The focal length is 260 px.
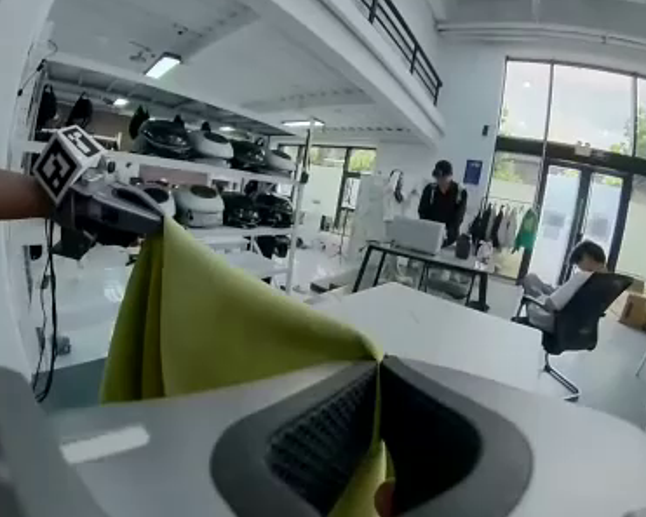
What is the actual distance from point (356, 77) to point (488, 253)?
85.69 inches

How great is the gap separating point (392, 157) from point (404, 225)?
3370 mm

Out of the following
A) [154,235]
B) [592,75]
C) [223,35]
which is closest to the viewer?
[154,235]

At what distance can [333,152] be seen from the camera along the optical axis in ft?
19.639

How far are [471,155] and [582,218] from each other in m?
2.250

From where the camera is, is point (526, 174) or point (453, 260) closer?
point (453, 260)

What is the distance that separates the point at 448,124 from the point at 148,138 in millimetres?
4634

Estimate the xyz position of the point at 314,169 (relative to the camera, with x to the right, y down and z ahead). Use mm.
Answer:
(-260, -2177, 6361)

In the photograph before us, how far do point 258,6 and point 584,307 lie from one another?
296.5 cm

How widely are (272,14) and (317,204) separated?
15.671ft

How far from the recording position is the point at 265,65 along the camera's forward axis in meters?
2.877

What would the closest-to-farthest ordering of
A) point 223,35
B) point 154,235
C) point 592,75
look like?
point 154,235
point 223,35
point 592,75

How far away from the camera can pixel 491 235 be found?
3.675m

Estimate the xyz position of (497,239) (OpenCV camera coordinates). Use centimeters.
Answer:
(275.1, -26.4, 360.7)

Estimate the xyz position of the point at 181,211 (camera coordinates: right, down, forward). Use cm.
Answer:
(-95.2, -29.4, 172.2)

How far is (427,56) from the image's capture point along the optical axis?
3581 millimetres

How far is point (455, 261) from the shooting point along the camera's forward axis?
192.8 centimetres

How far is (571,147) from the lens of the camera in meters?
2.889

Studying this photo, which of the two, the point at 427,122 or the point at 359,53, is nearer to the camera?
the point at 359,53

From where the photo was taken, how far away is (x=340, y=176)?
233.16 inches

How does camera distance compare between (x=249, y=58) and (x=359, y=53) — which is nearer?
(x=359, y=53)

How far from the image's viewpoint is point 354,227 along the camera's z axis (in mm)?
5049

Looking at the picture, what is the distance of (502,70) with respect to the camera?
3.306 metres
